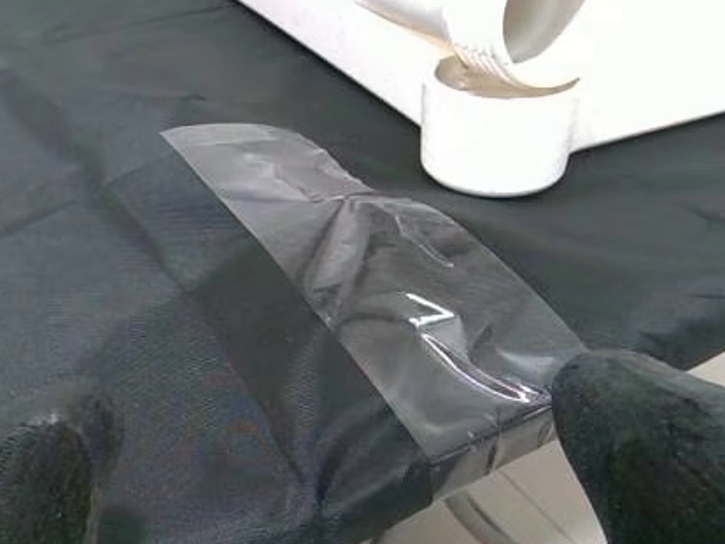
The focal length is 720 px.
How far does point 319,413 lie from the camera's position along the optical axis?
0.565ft

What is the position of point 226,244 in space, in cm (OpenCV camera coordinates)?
(-4.3, -0.9, 22.6)

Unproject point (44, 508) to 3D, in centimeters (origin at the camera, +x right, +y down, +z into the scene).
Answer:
(-3.4, 2.5, 7.2)

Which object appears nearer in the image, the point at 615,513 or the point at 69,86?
the point at 615,513

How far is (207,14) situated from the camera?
1.438ft

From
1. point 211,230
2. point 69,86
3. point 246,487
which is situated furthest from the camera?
point 69,86

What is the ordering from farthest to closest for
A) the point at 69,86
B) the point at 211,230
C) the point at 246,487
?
the point at 69,86 → the point at 211,230 → the point at 246,487

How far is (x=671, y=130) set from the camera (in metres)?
0.316

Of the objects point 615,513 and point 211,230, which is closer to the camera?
point 615,513

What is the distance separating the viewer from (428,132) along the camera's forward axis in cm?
27.0

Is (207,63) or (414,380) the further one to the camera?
(207,63)

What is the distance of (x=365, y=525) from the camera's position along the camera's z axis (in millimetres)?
158

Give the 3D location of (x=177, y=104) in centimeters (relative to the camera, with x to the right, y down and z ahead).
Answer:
(-8.3, -7.6, 32.1)

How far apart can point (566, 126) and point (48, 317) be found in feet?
0.593

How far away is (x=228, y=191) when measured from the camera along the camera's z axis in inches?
9.85

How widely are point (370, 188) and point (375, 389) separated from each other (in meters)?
0.103

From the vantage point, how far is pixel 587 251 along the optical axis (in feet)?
0.788

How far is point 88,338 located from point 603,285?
6.04 inches

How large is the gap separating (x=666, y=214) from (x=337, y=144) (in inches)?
4.96

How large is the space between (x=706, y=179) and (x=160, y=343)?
214 millimetres

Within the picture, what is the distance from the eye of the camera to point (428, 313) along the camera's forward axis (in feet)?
0.663

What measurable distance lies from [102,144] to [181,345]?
132 mm

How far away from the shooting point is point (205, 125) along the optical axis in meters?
0.298
